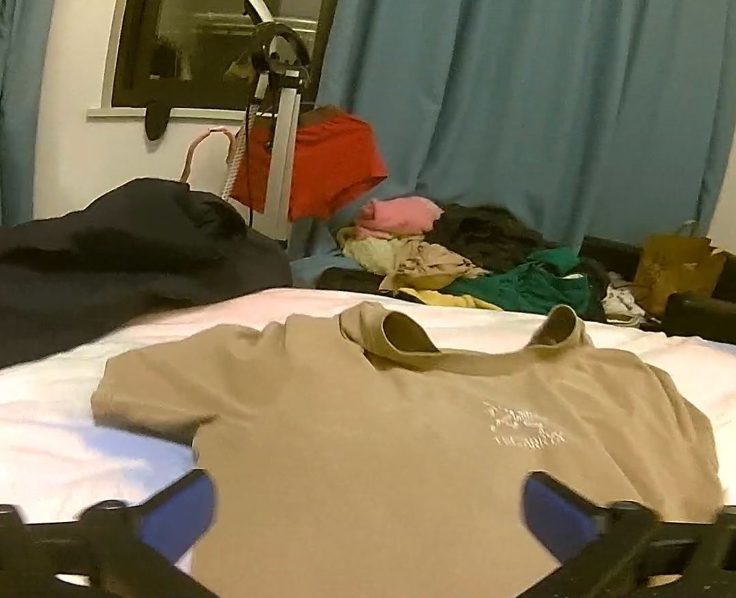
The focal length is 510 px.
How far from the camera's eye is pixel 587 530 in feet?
0.303

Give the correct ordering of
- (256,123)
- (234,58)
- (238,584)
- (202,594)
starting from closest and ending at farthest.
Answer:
1. (202,594)
2. (238,584)
3. (256,123)
4. (234,58)

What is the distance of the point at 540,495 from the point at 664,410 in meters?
0.448

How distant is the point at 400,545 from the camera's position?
0.268m

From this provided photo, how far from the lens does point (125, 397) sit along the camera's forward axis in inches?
13.84

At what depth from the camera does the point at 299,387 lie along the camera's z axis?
0.406 metres

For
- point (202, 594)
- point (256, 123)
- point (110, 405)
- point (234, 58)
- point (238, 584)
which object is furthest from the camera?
point (234, 58)

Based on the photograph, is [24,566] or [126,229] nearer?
[24,566]

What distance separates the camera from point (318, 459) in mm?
329

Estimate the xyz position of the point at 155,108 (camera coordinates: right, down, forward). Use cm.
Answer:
(-69.1, -63.9, 147.2)

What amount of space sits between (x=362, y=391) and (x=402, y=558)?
0.588 ft

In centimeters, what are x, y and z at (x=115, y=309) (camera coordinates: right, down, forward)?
(-24.7, 0.6, 45.1)

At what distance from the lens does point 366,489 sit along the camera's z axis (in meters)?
0.310

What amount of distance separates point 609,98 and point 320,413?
149.5cm

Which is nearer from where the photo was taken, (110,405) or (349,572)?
(349,572)

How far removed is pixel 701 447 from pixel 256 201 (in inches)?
41.41

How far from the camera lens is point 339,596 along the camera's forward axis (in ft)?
0.748

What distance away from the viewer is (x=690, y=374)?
625mm

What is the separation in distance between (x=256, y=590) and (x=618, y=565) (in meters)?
0.211

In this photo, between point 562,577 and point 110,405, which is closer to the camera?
point 562,577

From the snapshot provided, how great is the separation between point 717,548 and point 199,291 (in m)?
0.522

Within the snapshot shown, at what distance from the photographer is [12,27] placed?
1290 mm

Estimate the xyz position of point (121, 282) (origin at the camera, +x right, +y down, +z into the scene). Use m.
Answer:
(-0.248, -0.021, 0.466)
